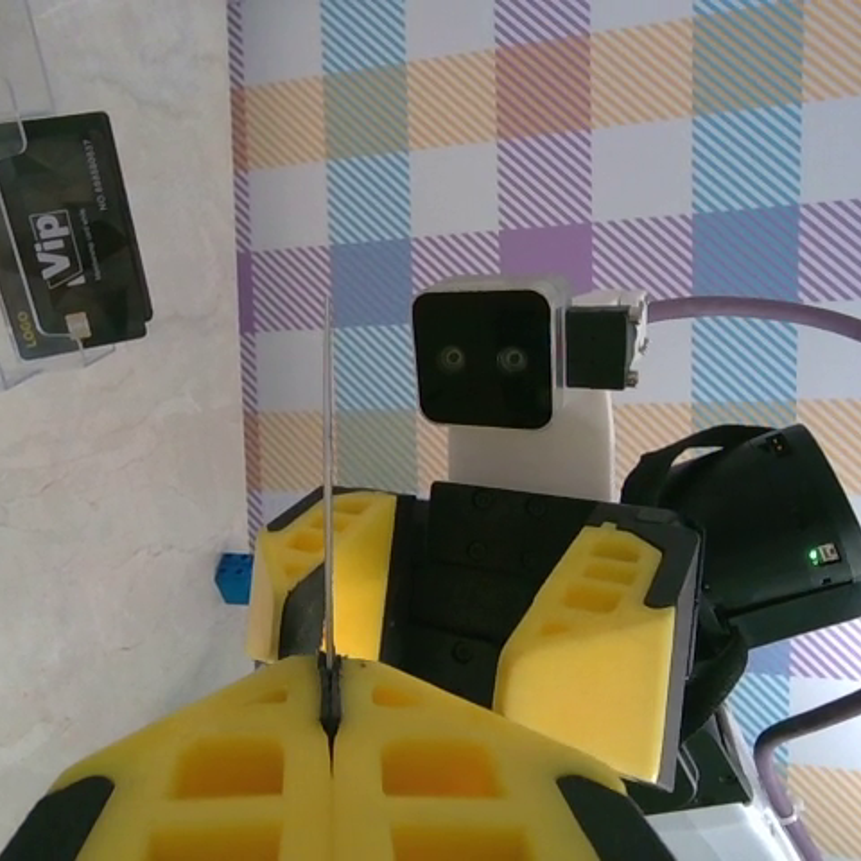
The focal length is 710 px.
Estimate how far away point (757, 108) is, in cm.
63.7
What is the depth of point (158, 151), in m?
0.550
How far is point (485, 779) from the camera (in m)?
0.068
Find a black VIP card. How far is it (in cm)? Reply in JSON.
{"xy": [43, 178], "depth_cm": 27.7}
